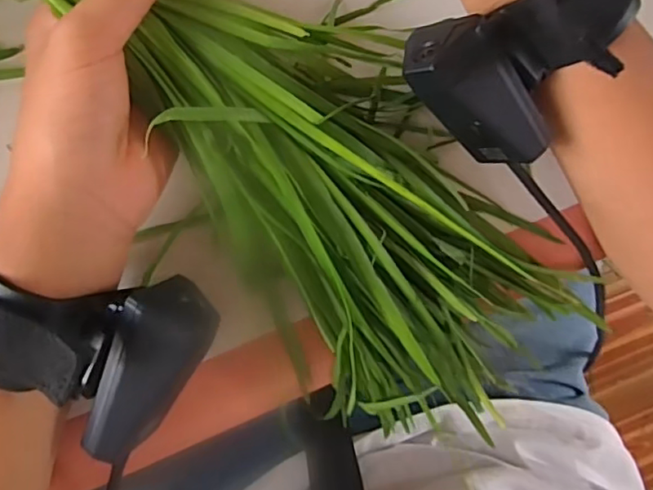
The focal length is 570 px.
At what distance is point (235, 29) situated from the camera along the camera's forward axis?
214mm

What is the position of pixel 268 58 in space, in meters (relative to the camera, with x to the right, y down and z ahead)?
(-0.025, -0.080, 0.228)

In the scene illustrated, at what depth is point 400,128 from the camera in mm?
279

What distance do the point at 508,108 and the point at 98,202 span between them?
6.46 inches

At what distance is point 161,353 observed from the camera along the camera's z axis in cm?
21.3

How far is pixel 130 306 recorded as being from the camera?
0.205 metres

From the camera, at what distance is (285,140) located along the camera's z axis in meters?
0.226

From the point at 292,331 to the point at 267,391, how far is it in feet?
0.112

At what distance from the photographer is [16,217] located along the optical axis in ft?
0.632

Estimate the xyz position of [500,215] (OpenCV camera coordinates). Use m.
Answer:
(0.086, -0.018, 0.293)

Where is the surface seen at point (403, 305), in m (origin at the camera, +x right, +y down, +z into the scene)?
(0.032, 0.024, 0.258)

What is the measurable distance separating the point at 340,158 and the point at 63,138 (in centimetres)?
10.8

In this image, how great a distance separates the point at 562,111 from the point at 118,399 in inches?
8.42

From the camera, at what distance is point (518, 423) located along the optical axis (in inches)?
16.64

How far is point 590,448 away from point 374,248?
27.2 centimetres

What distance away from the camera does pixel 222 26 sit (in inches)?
8.36

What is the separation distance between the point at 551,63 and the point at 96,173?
0.604 feet

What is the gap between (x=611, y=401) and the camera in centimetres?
81.3
